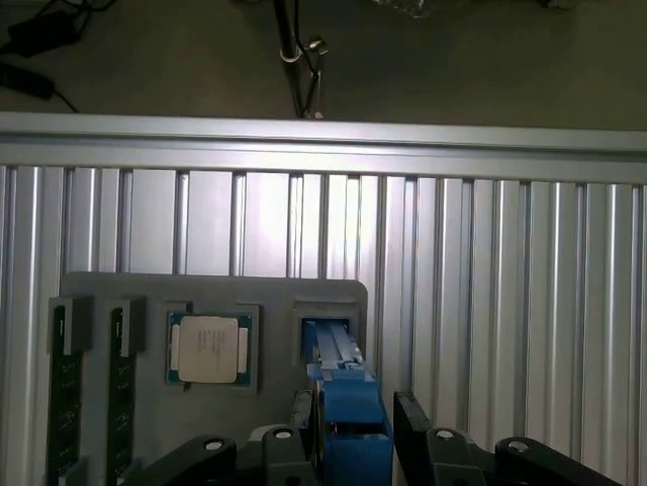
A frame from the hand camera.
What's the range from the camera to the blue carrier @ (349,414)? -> 110 mm
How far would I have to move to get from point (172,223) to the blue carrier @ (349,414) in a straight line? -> 207 mm
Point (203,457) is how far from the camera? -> 86 mm
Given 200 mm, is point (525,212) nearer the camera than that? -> no
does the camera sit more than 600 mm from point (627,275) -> no
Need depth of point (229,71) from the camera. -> 1123 mm
